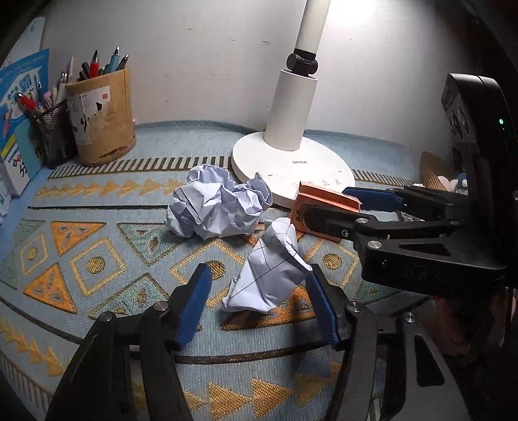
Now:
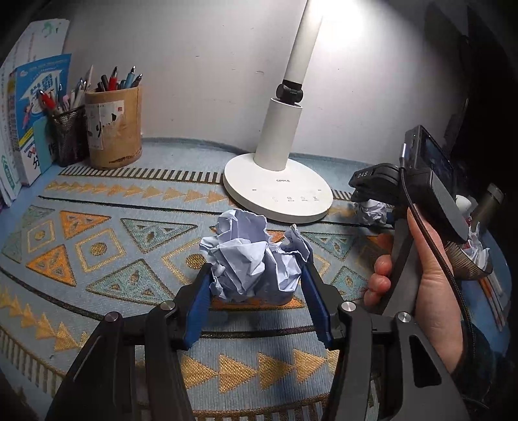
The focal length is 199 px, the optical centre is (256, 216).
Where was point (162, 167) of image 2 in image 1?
[159, 155]
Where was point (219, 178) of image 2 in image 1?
[227, 162]
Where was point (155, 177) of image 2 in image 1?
[153, 168]
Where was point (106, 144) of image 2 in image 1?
[93, 138]
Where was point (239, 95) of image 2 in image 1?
[241, 68]
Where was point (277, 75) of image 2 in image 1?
[286, 45]
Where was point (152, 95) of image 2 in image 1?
[142, 76]
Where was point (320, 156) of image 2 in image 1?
[333, 132]
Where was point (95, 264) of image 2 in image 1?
[95, 284]
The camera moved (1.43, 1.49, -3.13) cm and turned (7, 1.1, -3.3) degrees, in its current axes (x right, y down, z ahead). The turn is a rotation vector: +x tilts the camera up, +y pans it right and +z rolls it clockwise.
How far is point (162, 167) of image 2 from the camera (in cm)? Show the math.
Same point in image 1: (159, 155)
Lens distortion: too large to triangulate
Depth by eye ≈ 26.5 cm
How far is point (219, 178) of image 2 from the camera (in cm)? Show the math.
Same point in image 1: (227, 162)
Lens distortion: small
Corrected for the turn = (227, 162) rotated by (-7, -1.1, 3.3) degrees = (226, 186)
Shift in y = 186 − 178 = 8 px, too small to triangulate
Depth by eye ≈ 26.9 cm
